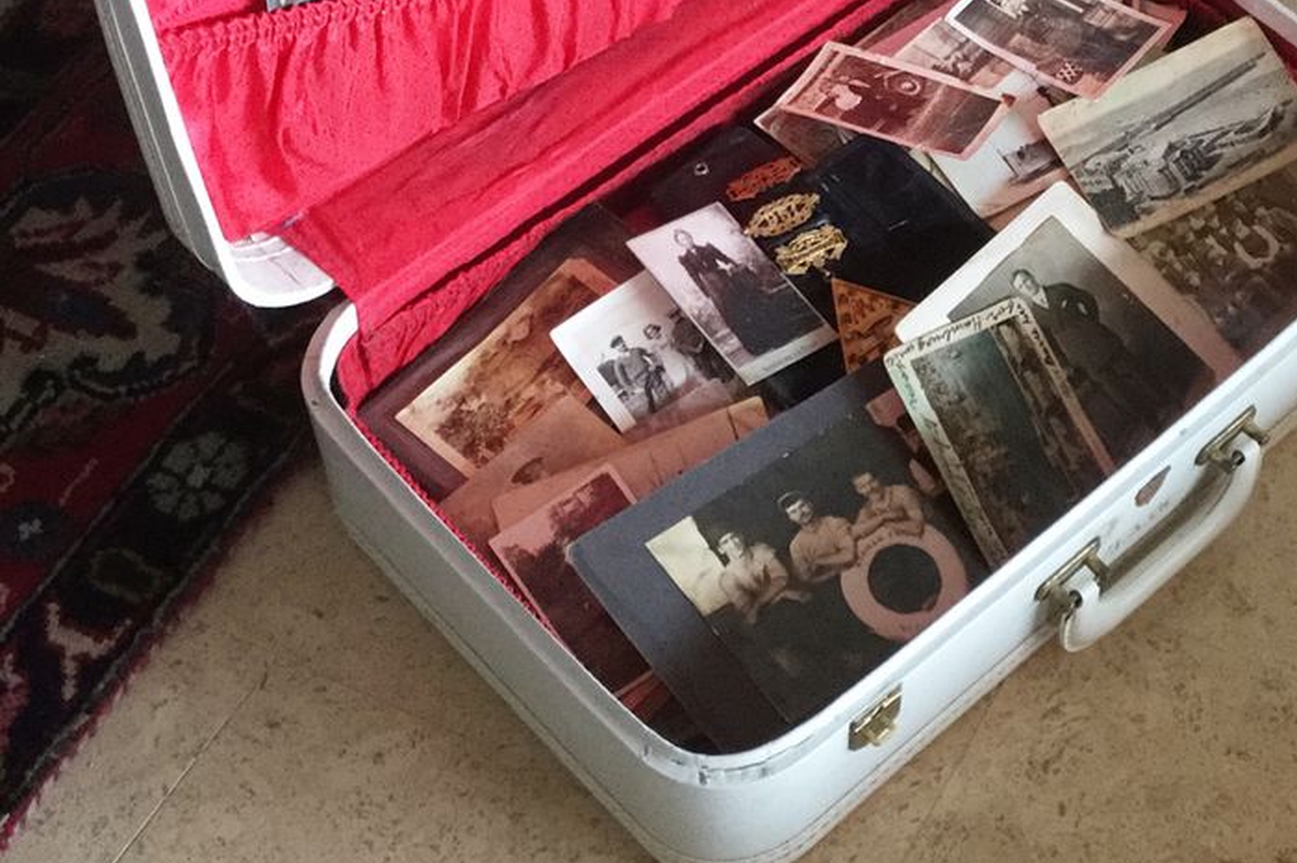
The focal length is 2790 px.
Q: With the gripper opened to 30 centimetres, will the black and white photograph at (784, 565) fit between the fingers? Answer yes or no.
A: yes
